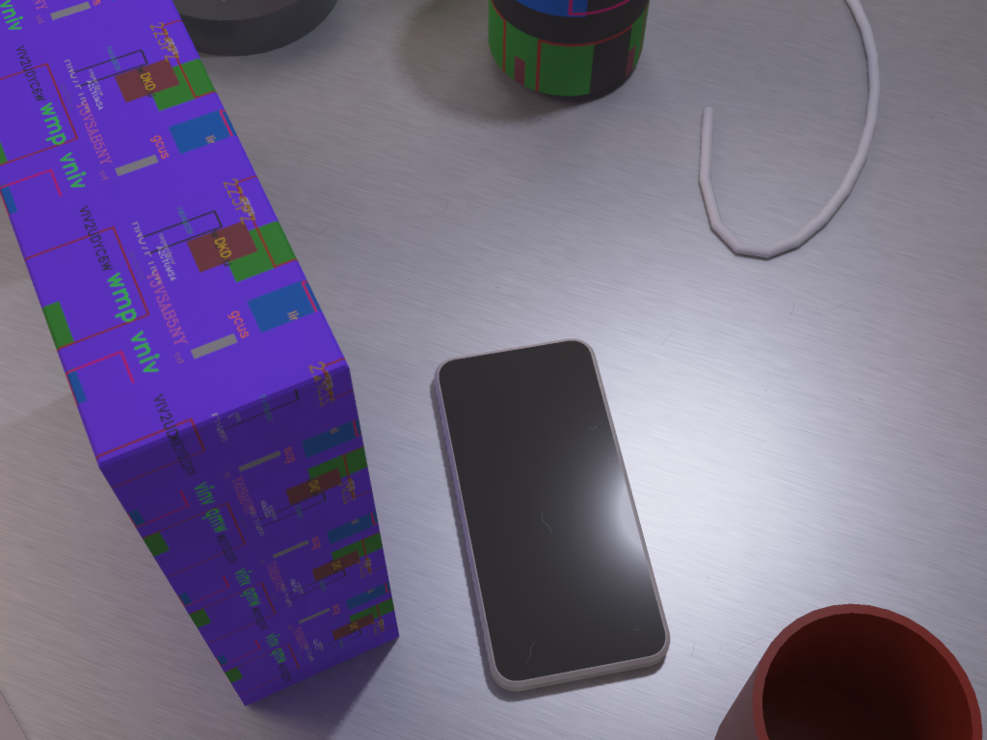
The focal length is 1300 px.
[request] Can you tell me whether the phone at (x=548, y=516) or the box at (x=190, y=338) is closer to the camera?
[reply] The box
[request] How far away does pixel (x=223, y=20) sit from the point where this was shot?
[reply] 0.609 metres
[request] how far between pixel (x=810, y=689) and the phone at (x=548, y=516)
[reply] 0.115 metres
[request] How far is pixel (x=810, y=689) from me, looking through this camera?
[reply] 0.476 metres
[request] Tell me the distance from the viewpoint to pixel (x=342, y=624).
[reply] 0.451 metres
